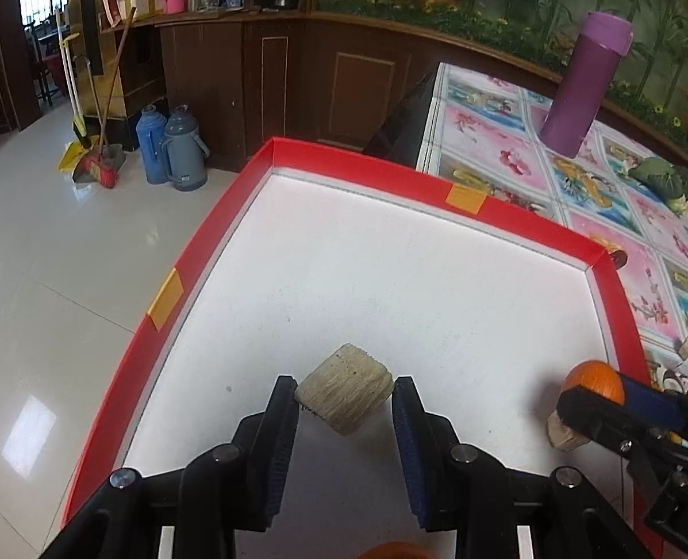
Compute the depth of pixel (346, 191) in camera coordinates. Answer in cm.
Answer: 23.6 centimeters.
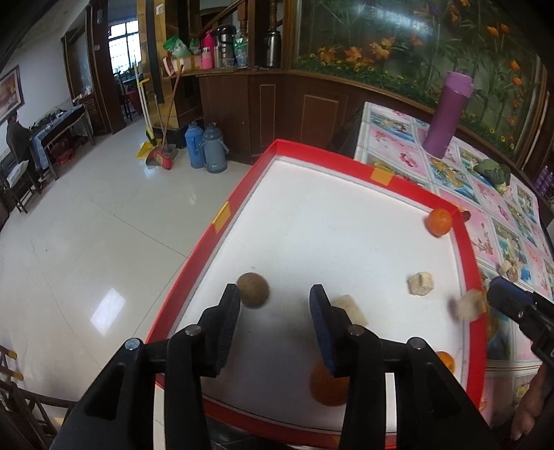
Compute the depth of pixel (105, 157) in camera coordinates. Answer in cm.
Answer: 188.4 centimeters.
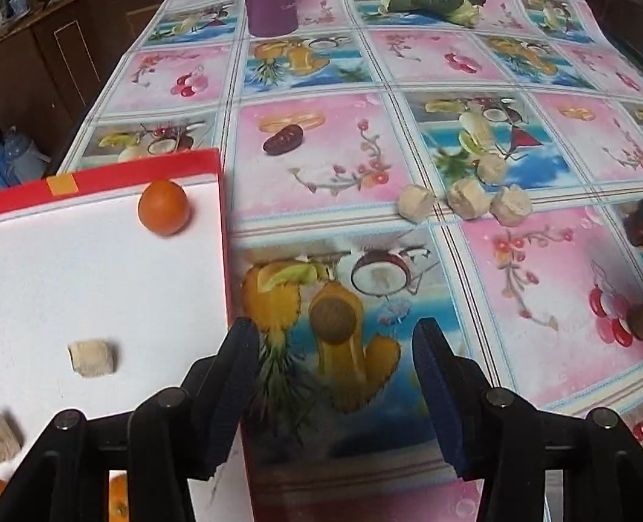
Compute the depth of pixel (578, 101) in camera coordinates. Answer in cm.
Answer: 31.1 centimeters.
